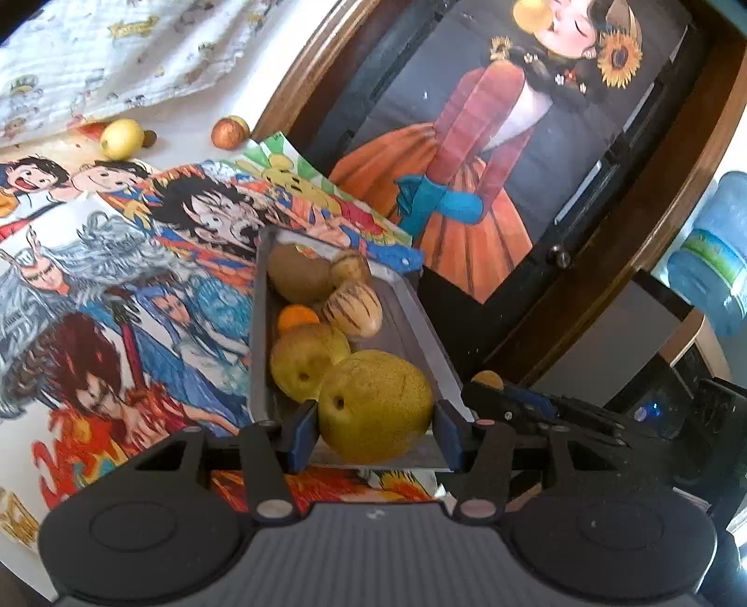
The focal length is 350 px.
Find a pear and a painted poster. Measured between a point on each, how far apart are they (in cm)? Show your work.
Pear: at (374, 397), depth ≈ 12.4 cm
Painted poster: at (481, 144), depth ≈ 79.9 cm
Gap in the image plane ≈ 57.2 cm
Depth gap = 79.9 - 12.4 = 67.5 cm
Straight-line distance = √(gap in the image plane² + depth gap²) = √(57.2² + 67.5²) = 88.5 cm
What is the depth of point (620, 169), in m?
0.779
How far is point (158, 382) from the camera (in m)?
0.162
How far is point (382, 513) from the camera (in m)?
0.059
